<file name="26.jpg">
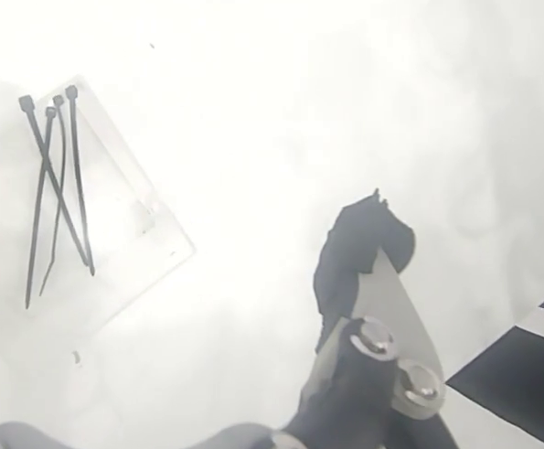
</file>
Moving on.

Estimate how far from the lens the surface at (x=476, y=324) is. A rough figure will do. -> 403mm
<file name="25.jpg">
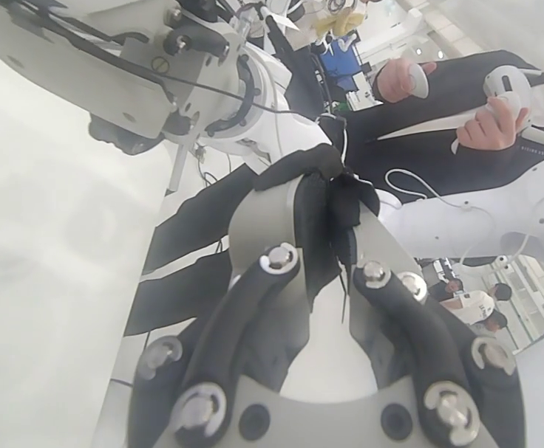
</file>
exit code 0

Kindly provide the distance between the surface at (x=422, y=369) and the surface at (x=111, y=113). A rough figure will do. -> 127mm
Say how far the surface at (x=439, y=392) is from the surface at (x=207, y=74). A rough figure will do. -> 165mm
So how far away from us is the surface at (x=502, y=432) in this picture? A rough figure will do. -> 59mm
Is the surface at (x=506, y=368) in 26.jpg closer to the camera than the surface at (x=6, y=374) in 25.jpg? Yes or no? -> no
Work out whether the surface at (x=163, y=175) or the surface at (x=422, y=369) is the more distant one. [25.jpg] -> the surface at (x=163, y=175)
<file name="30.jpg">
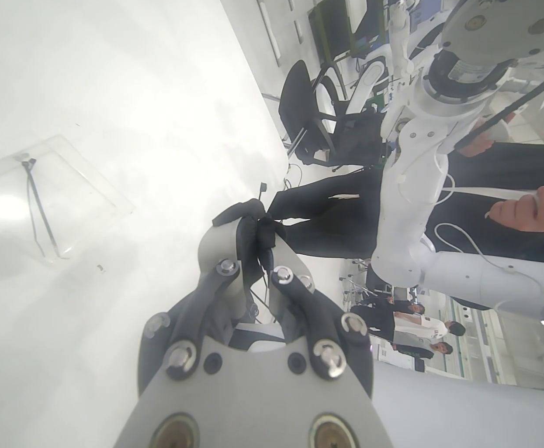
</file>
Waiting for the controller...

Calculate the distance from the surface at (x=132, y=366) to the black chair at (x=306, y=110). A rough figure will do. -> 1274mm
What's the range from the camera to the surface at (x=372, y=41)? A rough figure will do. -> 2613mm
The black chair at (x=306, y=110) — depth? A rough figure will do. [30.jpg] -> 1126mm
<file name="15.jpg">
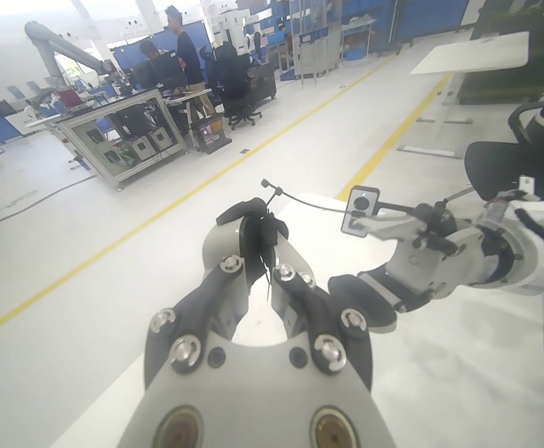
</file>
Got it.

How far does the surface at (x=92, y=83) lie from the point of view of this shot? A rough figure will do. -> 3005mm
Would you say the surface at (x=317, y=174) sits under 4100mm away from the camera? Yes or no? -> yes
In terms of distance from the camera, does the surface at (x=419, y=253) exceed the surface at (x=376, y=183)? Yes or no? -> no
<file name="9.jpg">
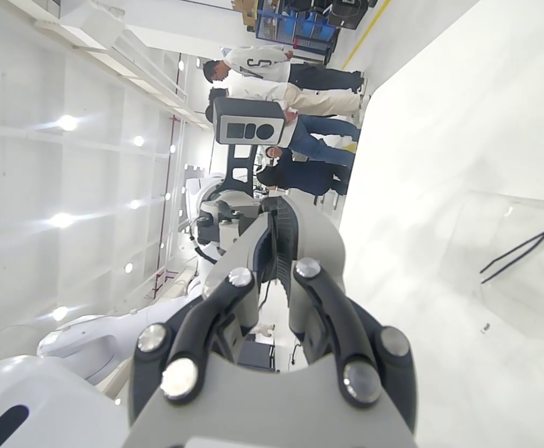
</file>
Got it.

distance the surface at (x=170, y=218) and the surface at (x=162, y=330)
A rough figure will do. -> 7749mm
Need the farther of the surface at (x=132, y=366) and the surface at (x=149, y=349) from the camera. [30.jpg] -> the surface at (x=132, y=366)
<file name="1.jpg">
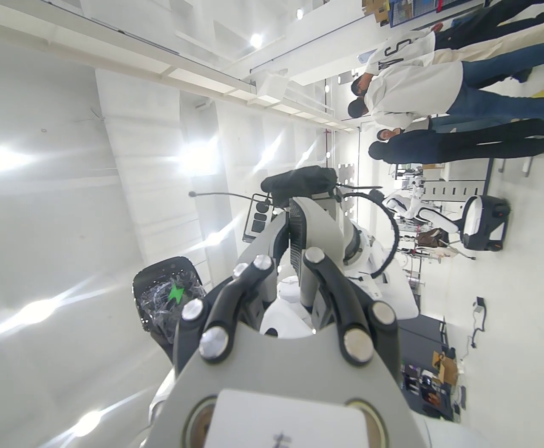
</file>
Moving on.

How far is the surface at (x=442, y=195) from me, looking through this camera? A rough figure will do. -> 3038mm
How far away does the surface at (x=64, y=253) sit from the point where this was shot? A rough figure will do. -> 3527mm
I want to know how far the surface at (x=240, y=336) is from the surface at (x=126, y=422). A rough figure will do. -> 7758mm
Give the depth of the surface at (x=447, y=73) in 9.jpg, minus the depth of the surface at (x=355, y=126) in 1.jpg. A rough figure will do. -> -7855mm
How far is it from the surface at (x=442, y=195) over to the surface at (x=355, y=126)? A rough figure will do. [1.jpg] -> 6169mm
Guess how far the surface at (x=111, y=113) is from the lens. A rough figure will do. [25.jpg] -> 127mm
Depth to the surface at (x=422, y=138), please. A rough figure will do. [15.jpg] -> 1957mm
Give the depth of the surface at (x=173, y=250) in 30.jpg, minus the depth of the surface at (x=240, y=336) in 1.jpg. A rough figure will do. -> 238mm
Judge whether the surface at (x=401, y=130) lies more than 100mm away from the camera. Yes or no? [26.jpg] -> yes
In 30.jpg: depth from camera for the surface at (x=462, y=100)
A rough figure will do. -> 220mm
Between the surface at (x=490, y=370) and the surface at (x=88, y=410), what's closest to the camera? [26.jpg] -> the surface at (x=88, y=410)
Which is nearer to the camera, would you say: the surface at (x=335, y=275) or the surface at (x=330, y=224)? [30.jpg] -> the surface at (x=330, y=224)
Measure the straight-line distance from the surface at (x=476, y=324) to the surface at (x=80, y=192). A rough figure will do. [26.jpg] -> 341mm
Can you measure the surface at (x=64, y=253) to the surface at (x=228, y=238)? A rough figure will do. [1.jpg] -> 3270mm
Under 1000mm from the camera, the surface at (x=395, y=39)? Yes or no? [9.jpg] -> no
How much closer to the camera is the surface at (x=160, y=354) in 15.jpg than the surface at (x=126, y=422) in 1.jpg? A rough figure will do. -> 4418mm
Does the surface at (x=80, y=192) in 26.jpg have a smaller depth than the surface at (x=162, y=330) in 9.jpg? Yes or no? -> no
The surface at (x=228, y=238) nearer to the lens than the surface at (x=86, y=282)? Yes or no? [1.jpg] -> no
